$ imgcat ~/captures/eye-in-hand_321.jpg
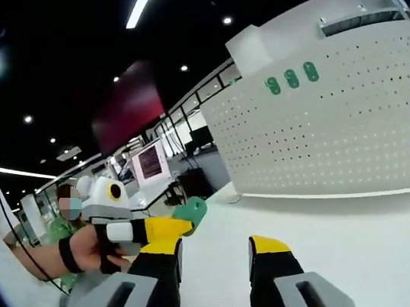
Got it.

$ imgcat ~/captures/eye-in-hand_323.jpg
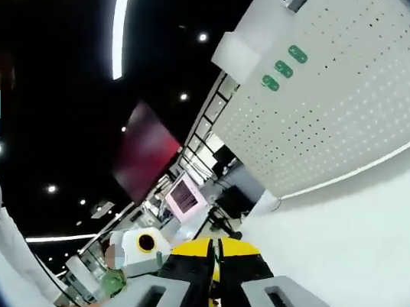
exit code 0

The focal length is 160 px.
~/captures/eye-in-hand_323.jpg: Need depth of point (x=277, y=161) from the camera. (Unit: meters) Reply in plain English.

The camera is 0.459 m from point (x=277, y=161).

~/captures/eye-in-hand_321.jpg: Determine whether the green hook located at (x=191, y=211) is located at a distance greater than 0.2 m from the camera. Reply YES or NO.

NO

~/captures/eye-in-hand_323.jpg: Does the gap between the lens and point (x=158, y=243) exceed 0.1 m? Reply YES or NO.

YES

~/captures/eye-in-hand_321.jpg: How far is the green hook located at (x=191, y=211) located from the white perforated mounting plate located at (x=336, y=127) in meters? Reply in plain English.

approx 0.333 m

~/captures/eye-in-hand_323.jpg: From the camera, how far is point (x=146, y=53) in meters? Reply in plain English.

It's roughly 2.146 m from the lens.

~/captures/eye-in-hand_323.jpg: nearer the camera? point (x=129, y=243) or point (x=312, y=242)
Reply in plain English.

Closer: point (x=129, y=243)

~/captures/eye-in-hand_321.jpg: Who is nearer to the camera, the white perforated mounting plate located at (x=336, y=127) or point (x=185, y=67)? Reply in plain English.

Pretty sure it's the white perforated mounting plate located at (x=336, y=127).

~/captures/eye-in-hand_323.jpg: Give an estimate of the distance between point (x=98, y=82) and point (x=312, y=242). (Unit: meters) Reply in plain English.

It comes to 2.747 m.

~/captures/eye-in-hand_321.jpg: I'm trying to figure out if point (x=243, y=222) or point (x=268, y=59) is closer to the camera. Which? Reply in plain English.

Point (x=243, y=222) is closer to the camera.

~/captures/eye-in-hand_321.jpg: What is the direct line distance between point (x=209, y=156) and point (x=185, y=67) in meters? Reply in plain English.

Somewhere around 2.475 m.

